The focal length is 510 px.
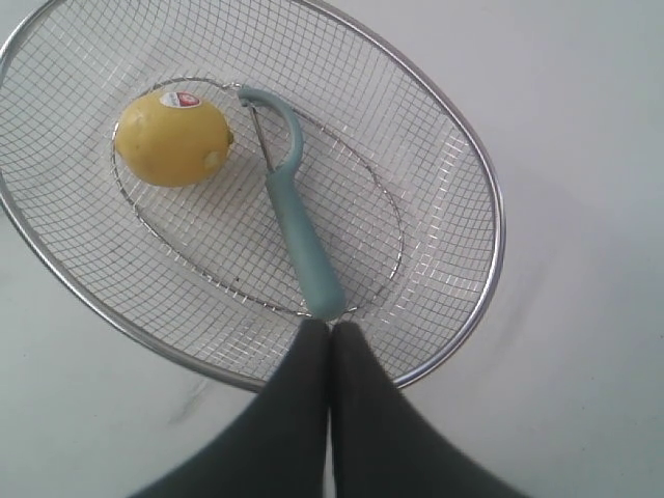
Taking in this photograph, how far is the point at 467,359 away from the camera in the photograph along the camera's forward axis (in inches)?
12.82

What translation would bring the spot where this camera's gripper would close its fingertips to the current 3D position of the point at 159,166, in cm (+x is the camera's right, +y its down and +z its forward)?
(-9.8, -6.6, 17.4)

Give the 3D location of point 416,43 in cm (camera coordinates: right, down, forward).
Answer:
(6.1, -13.1, 36.8)

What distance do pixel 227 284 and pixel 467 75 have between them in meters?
0.221

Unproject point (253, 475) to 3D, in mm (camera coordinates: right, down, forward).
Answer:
(-9, 30, 62)

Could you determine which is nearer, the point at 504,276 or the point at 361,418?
the point at 361,418

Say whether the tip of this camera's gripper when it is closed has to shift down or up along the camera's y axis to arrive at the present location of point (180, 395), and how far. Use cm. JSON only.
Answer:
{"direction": "down", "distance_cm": 7.4}

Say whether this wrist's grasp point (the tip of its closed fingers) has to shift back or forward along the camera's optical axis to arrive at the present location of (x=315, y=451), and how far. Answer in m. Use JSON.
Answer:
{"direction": "back", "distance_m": 0.049}

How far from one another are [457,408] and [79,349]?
0.241 metres

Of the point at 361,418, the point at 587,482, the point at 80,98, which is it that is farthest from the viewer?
the point at 80,98

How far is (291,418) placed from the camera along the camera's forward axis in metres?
0.078

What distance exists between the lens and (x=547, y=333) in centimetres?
32.9

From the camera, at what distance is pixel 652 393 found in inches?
12.62

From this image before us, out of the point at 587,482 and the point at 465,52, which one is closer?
the point at 587,482

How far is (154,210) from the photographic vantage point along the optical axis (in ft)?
1.139

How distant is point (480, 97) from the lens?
1.183ft

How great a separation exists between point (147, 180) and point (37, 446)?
0.583ft

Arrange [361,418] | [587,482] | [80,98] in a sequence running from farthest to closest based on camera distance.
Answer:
[80,98] → [587,482] → [361,418]

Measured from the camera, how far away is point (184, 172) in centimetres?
30.2

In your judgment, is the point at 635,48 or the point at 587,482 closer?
the point at 587,482

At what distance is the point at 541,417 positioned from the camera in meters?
0.318

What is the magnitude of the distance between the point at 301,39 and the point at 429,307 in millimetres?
200

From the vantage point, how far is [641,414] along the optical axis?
12.53 inches

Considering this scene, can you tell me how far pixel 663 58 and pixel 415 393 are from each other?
0.959 feet

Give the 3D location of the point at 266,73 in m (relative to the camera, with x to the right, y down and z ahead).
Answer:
(-0.046, -0.108, 0.361)

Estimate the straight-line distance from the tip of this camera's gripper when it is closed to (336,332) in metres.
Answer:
0.014

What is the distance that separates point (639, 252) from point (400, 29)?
222mm
